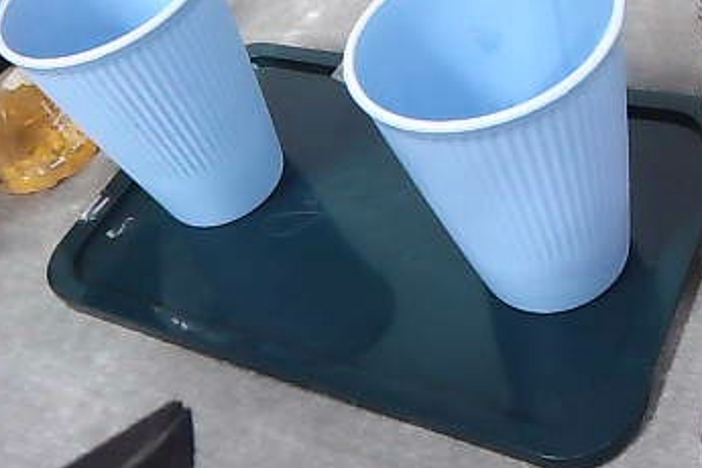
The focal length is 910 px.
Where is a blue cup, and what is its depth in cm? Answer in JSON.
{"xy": [108, 64], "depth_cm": 31.0}
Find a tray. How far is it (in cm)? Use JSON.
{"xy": [338, 291], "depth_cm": 35.0}
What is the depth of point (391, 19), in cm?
29.0
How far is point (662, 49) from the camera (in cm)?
39.1
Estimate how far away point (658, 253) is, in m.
0.324
